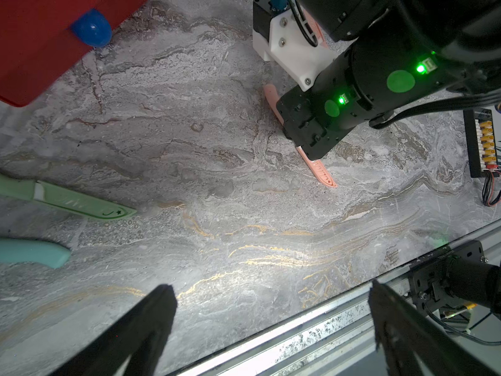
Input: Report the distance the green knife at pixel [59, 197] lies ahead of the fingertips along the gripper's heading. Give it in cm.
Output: Approx. 11.1 centimetres.
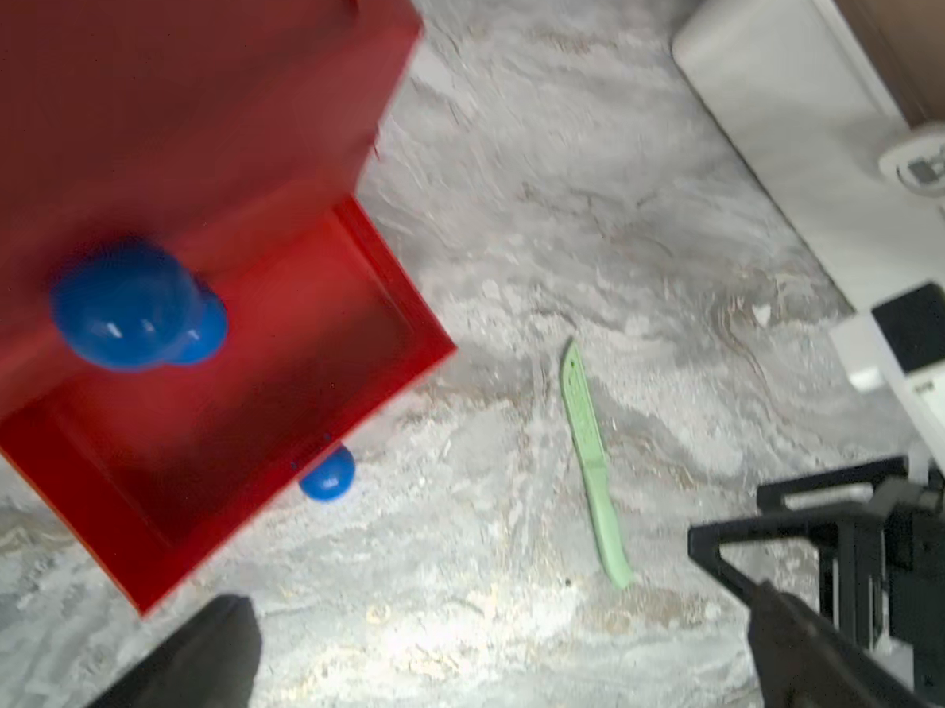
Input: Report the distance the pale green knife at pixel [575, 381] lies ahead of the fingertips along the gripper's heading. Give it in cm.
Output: Approx. 26.8 centimetres.
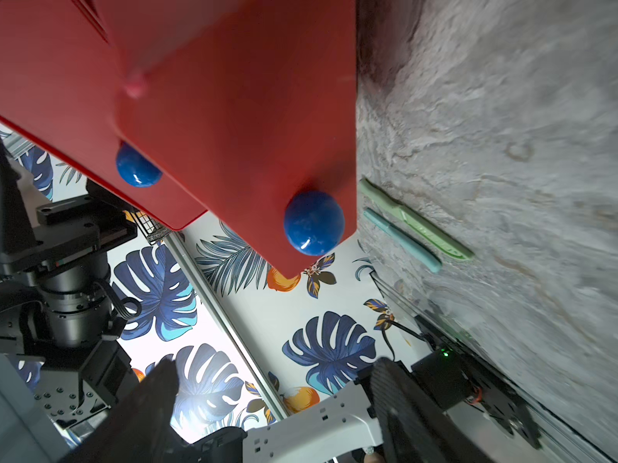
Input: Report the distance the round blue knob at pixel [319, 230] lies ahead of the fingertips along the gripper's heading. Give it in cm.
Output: Approx. 4.4 centimetres.
